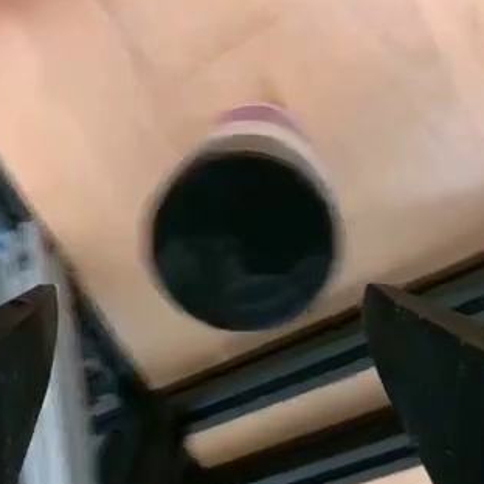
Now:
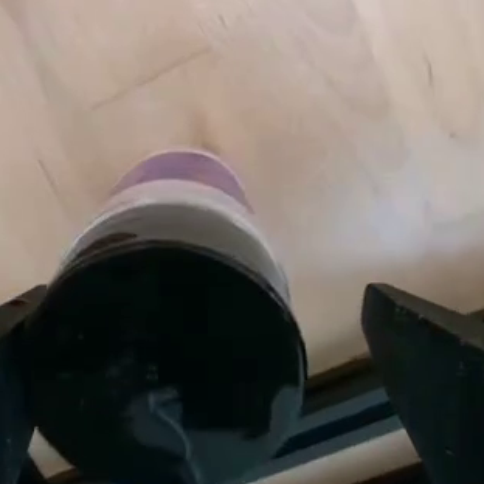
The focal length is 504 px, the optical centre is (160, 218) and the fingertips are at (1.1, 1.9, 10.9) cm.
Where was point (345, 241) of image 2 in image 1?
[402, 176]
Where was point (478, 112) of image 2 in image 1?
out of view
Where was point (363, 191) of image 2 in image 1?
[419, 129]
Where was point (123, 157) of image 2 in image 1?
[206, 116]
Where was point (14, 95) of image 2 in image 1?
[113, 73]
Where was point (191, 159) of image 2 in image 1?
[259, 111]
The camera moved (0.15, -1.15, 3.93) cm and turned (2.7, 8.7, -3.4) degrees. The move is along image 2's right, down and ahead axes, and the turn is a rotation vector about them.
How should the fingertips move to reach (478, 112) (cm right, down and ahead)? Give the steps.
In image 1: out of view, so can't triangulate
Estimated depth ≈ 17.2 cm
Right of the camera ≈ 11.0 cm
Down from the camera ≈ -3.7 cm
Offset = (right, down, depth) − fingertips = (11.0, -3.7, 17.2) − (1.1, 1.9, 10.9) = (9.9, -5.6, 6.3) cm
Between the fingers? no
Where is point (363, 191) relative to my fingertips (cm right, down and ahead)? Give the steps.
In image 1: (419, 129)
Lens distortion: small
With the camera's turn undone = (419, 129) rotated by (-2.7, -8.7, 3.4) degrees = (331, 170)
Disparity in x = 331 − 363 = -32 px
Pixels from centre = 331 − 160 = 171 px
Depth = (focal length × move right − pixels from centre × move ahead) / disparity = (504 × 0.15 − 171 × 3.93) / (-32) = (75.6 − 672.03) / (-32) = -596.43 / (-32) = 18.6 cm
Right of the camera = (x − centre x) × depth / focal length = (363 − 160) × 18.6 / 504 = 7.5 cm
Down from the camera = (y − centre y) × depth / focal length = (191 − 218) × 18.6 / 504 = -1.0 cm
Offset = (right, down, depth) − fingertips = (7.5, -1.0, 18.6) − (1.1, 1.9, 10.9) = (6.4, -2.9, 7.7) cm
Between the fingers? no
